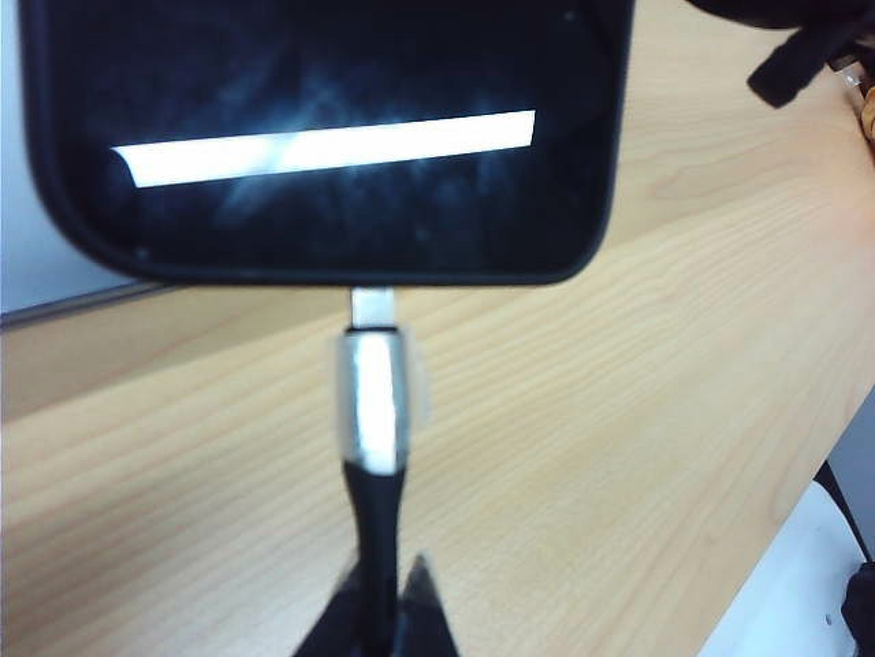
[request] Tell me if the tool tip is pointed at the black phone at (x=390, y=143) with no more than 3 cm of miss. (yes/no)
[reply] No.
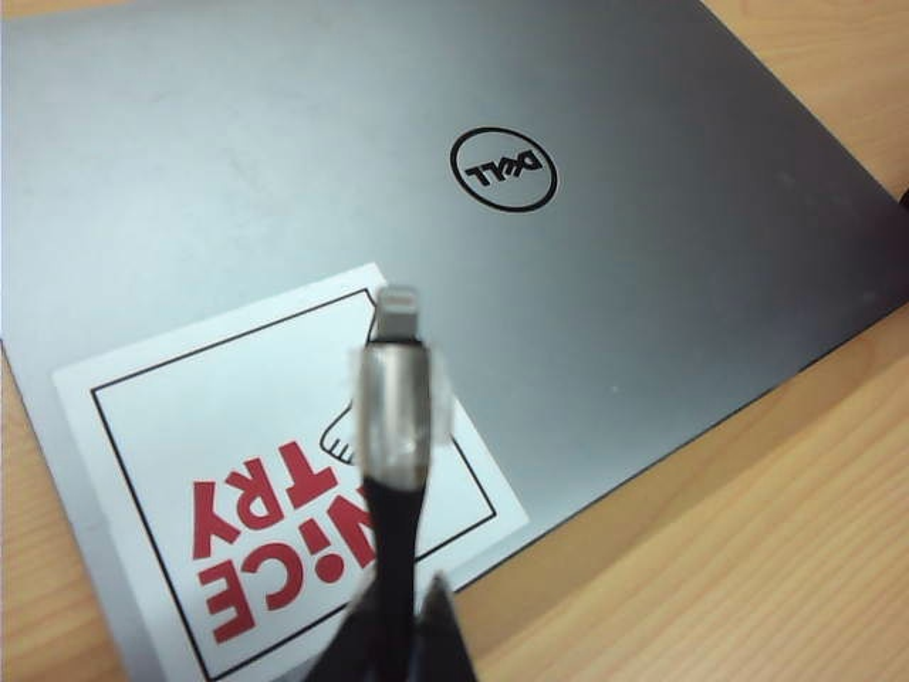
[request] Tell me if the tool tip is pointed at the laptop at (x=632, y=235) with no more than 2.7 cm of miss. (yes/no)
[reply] No.
